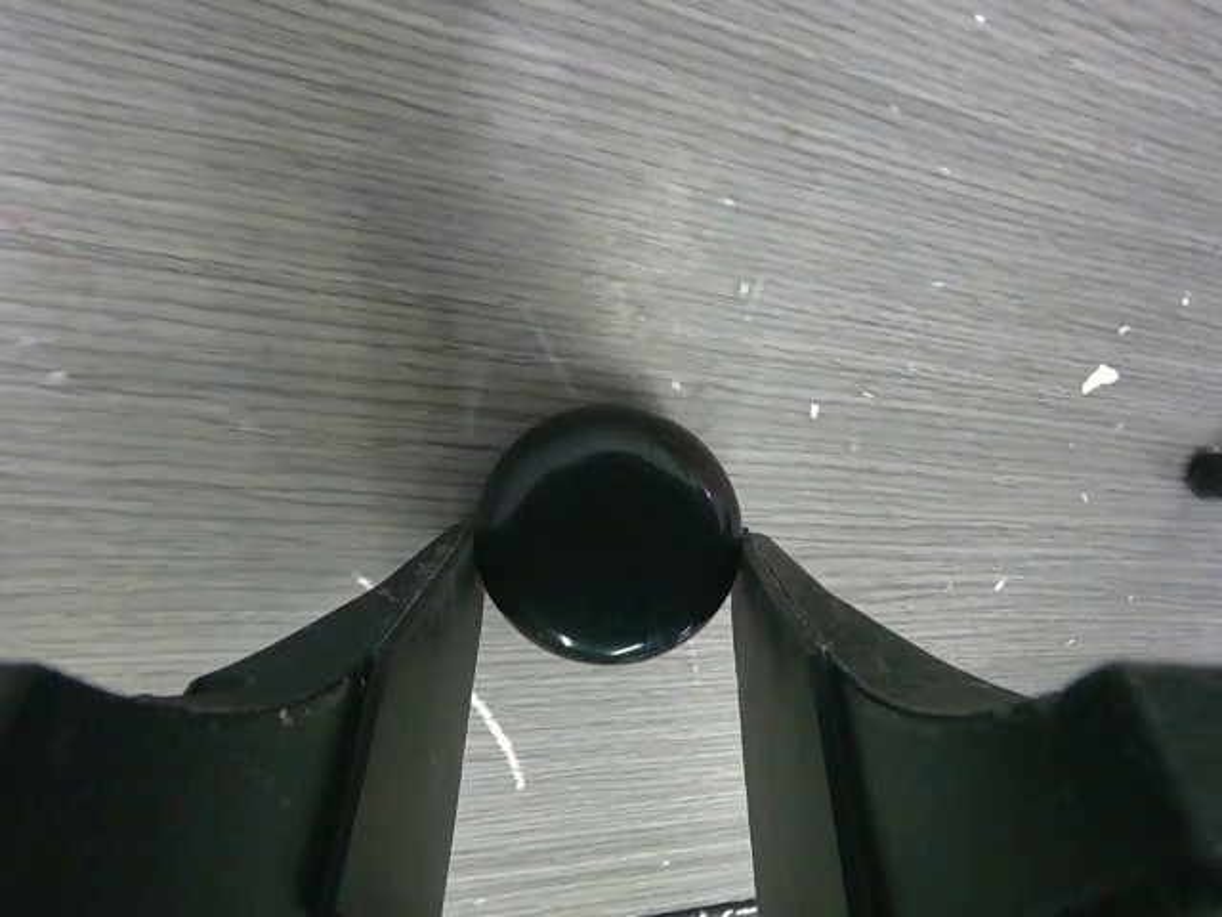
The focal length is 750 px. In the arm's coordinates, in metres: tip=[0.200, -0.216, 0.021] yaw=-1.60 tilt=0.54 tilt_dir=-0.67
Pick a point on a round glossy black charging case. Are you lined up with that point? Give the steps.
Round glossy black charging case: pixel (608, 532)
Going straight down, the gripper lands at: (599, 547)
Offset right in the image ≈ -0.003 m
Offset up in the image ≈ 0.013 m
Image right, in the arm's axes = (cos(yaw), sin(yaw)) = (cos(-1.60), sin(-1.60)) = (-0.029, -1.000)
Image up, in the arm's axes = (-sin(yaw), cos(yaw)) = (1.000, -0.029)
Move = offset right × image right + offset up × image up = -0.003 × (-0.029, -1.000) + 0.013 × (1.000, -0.029) = (0.013, 0.003) m
New position = tip + move = (0.200, -0.216) + (0.013, 0.003) = (0.213, -0.213) m
Length of the move = √(0.013² + 0.003²) = 0.013 m
Lined up (within 0.02 m)? 0.013 < 0.02, so yes
